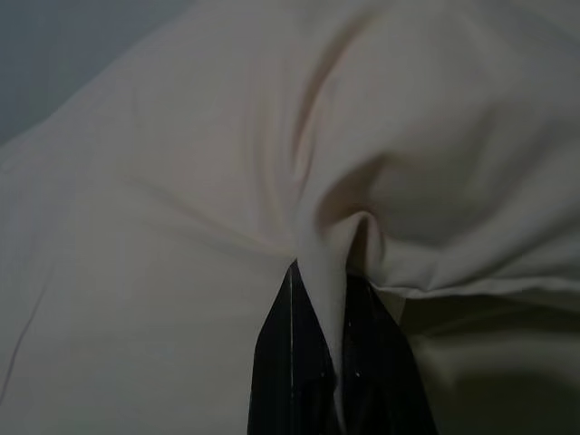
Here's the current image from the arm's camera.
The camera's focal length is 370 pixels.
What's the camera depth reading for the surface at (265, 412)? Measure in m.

Roughly 0.064 metres from the viewpoint.

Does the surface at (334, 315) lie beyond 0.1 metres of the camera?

No.

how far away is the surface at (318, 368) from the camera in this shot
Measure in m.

Depth: 0.067 metres.

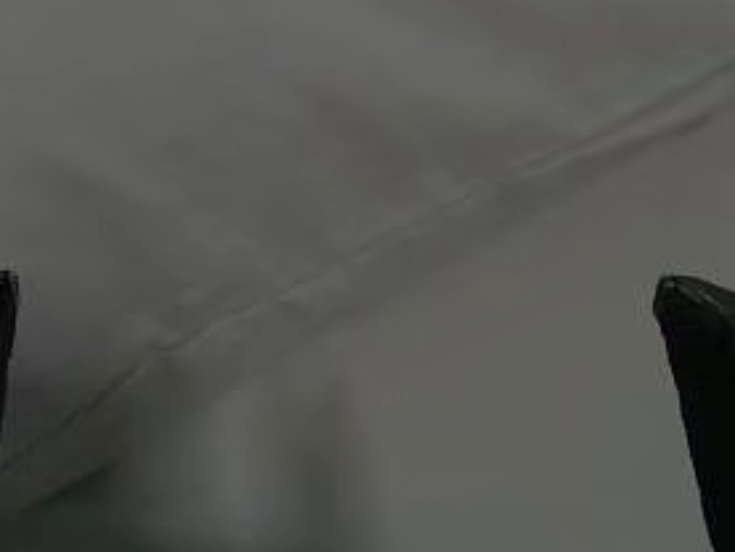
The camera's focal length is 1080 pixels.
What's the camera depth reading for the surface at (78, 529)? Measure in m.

Roughly 0.295 metres from the viewpoint.

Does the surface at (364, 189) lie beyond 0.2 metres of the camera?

Yes.

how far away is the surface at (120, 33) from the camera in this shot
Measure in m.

Depth: 0.229 metres.

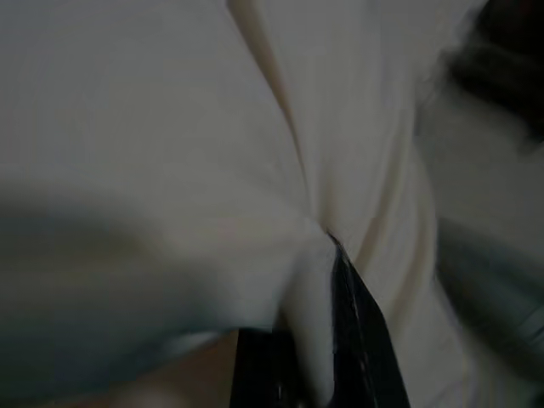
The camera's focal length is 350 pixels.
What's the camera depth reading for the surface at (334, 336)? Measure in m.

Roughly 0.071 metres from the viewpoint.

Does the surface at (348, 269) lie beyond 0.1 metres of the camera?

No.

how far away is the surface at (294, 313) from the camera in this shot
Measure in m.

Depth: 0.072 metres.

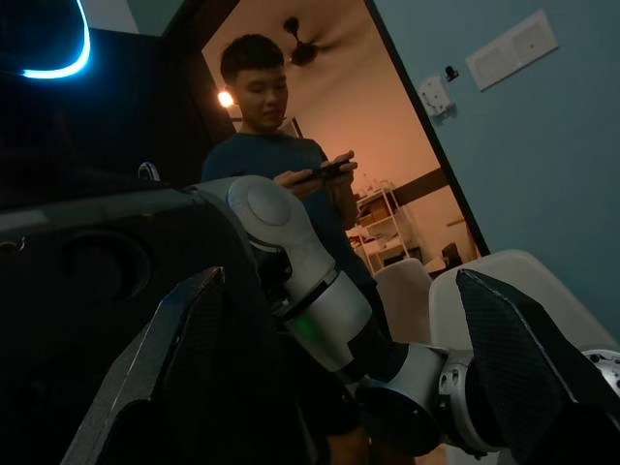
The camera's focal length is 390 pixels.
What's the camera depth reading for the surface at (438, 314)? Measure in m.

Roughly 0.807 metres from the viewpoint.

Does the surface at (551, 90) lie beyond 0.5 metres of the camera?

Yes.

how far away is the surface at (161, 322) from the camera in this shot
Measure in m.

Depth: 0.081 metres.

